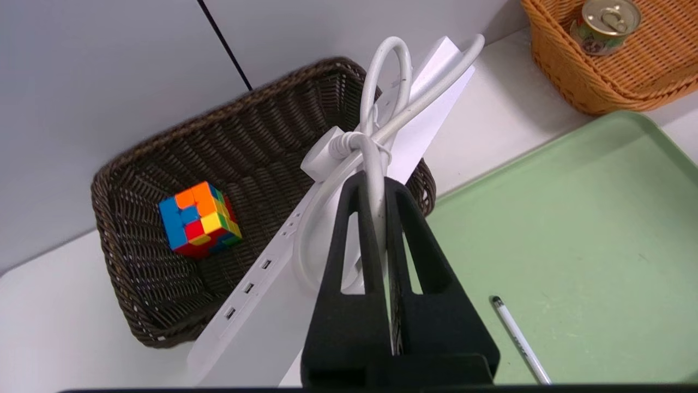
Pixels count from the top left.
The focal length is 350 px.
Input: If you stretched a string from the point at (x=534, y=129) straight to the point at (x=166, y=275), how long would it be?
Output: ~46.2 cm.
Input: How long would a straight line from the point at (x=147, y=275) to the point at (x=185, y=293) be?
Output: ~4.4 cm.
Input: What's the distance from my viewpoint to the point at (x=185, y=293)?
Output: ~36.8 cm.
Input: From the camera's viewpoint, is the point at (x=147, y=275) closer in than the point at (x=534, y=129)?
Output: Yes.
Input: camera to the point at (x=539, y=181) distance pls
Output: ~41.5 cm.
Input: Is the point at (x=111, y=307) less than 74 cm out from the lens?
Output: Yes.
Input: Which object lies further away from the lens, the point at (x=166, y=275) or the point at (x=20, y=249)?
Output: The point at (x=20, y=249).
